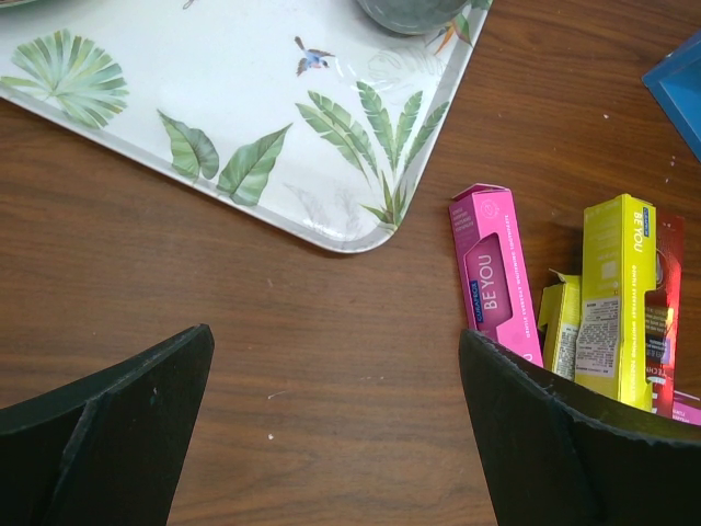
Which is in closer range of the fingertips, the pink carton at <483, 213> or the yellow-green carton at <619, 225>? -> pink carton
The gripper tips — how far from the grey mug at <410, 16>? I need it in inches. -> 10
